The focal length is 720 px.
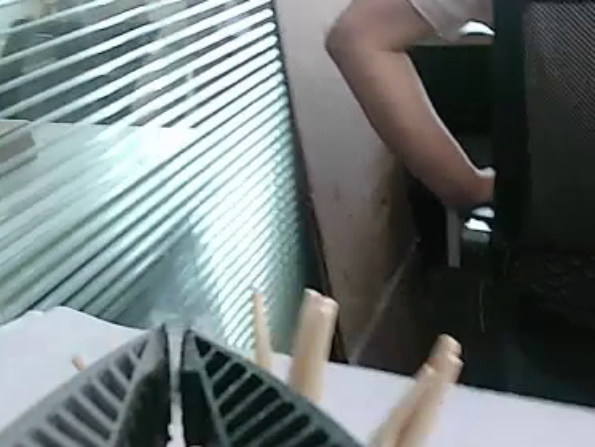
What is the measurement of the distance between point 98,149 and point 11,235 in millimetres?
145

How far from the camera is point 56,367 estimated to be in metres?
0.54

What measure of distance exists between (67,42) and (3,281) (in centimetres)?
24.1

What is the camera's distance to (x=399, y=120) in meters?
0.94

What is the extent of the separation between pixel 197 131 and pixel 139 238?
175 millimetres

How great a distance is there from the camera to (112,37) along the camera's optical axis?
0.75 m

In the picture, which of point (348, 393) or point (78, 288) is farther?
point (78, 288)

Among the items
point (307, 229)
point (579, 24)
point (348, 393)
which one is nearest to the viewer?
point (348, 393)

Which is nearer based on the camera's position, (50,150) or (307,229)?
(50,150)

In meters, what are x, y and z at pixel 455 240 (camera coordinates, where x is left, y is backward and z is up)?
(-0.370, -1.795, -0.038)

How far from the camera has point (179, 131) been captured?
876 millimetres

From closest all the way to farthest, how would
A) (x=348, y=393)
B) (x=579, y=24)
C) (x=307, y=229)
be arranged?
(x=348, y=393) < (x=579, y=24) < (x=307, y=229)

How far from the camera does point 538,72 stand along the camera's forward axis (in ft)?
2.43

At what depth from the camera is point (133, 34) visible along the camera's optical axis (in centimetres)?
78.1

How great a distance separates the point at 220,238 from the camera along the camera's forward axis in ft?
3.22

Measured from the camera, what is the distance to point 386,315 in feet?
4.86

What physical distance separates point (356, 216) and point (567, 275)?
53.2 cm

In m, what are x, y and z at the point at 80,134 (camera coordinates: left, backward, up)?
(0.218, -0.710, 0.089)

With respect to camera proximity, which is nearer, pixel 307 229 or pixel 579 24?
pixel 579 24

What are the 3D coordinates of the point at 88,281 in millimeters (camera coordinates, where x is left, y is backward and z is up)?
(215, -732, -61)

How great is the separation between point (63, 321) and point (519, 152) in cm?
49.8

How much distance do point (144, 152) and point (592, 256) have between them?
498 mm

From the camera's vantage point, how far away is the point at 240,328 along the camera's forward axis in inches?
41.10
